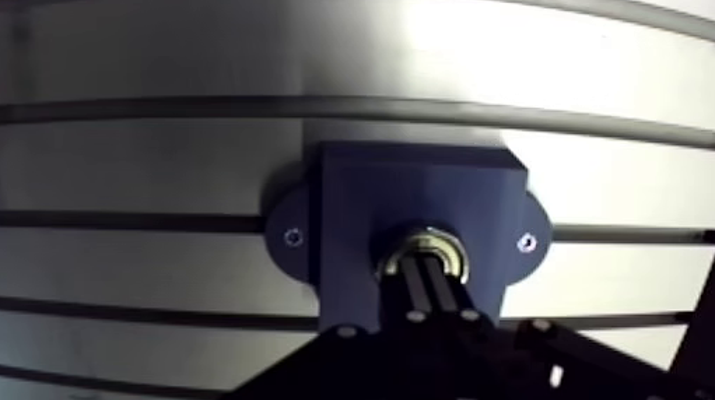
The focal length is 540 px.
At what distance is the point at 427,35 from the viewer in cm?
19.1

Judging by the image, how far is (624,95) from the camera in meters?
0.20

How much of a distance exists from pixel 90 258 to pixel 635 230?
25.7cm

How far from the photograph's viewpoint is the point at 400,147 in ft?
0.66

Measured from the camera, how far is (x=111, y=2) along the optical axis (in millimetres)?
179

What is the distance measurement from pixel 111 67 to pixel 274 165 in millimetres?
76

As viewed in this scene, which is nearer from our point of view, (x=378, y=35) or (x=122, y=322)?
(x=378, y=35)

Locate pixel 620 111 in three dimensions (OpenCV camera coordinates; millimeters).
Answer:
(111, -38, 205)

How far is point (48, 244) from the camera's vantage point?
0.22 m

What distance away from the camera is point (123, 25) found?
183 mm

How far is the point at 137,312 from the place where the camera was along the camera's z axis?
240 millimetres

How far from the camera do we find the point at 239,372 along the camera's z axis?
25.1 cm

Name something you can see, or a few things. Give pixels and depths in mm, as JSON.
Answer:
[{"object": "housing", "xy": [356, 200], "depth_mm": 188}, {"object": "bearing", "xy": [431, 239], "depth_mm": 187}]

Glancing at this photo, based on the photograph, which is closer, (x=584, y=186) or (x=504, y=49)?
(x=504, y=49)

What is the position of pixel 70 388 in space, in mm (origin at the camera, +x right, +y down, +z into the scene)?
(-158, 104, 254)

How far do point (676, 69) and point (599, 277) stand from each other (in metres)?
0.10

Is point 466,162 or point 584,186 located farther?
point 584,186

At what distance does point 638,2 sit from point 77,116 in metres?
0.23
